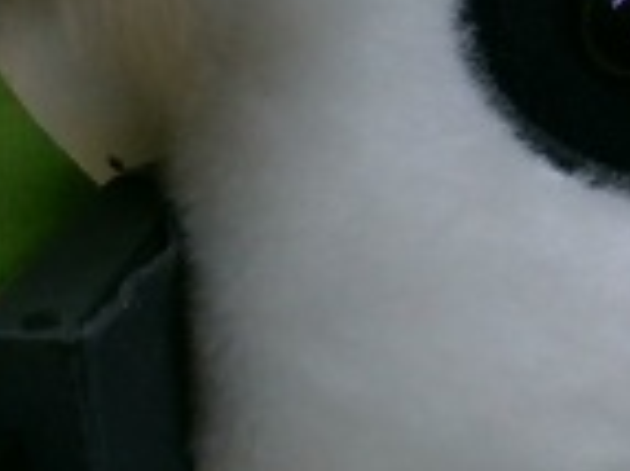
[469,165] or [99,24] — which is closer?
[469,165]

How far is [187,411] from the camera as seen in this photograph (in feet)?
0.266

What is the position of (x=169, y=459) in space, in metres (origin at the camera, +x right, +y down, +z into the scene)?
(-0.011, 0.018, 0.078)

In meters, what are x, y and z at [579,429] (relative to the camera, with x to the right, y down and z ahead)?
(0.019, 0.014, 0.067)

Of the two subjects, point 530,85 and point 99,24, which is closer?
point 530,85

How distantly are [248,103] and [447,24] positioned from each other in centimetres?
1.7

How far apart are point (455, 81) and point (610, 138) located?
12 millimetres

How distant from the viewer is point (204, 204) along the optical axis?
0.079 meters

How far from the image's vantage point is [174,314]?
7.9cm

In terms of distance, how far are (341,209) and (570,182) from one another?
1.7 cm

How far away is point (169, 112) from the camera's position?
83mm

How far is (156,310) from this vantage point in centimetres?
7.6

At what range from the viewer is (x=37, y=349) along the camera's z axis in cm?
6.6

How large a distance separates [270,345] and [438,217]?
0.017 meters

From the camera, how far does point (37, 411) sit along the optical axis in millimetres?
68

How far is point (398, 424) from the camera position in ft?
0.229

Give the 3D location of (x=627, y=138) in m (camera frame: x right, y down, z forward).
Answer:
(0.023, -0.007, 0.066)

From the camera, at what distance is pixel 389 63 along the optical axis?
0.221 ft

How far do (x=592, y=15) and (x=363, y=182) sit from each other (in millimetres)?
20
